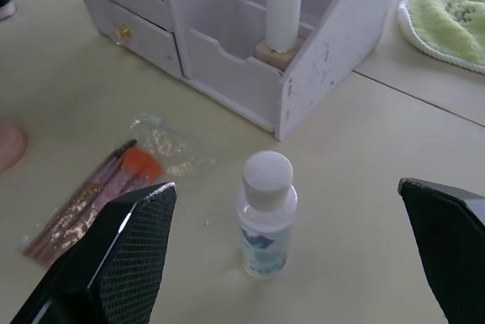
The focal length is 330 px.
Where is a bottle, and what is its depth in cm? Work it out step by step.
Pixel: (267, 200)
Edge pixels: (237, 213), (295, 213)
Size in pixels = 295 - 237 = 58 px
True size ≈ 2.9 cm
Depth = focal length * true size / size in pixels = 330 * 2.9 / 58 = 16.5 cm
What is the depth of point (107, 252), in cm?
6.1
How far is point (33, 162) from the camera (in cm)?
27.9
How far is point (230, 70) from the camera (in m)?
0.276
